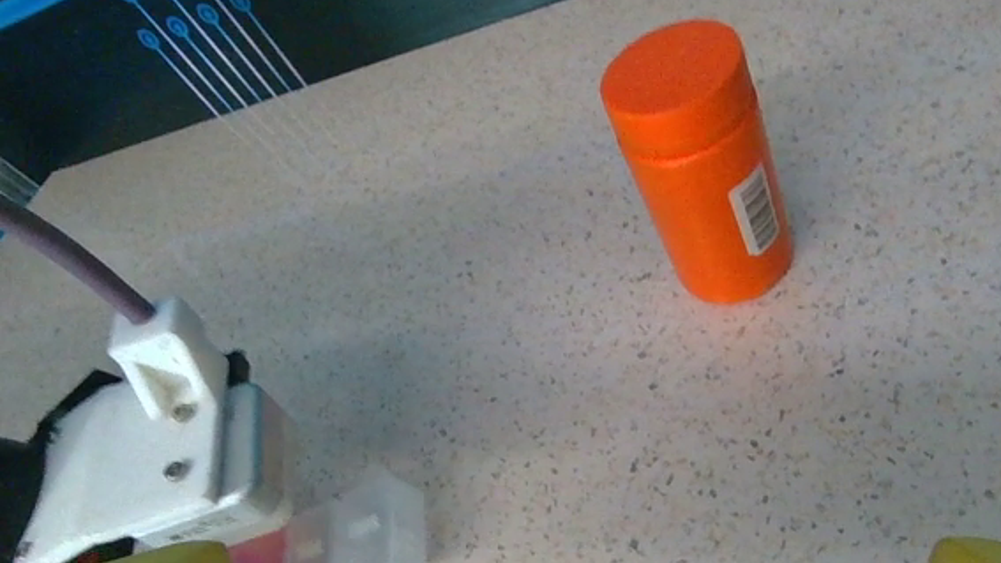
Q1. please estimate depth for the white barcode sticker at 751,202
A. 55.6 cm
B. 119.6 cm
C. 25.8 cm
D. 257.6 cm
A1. C

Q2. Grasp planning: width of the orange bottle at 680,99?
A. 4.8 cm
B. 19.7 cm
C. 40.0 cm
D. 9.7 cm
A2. A

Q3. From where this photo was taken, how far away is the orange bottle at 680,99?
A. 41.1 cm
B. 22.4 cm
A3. B

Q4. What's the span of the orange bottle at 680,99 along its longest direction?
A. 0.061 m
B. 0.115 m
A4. B

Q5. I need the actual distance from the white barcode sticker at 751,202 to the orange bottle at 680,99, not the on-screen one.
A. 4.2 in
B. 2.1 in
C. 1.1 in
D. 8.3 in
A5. B

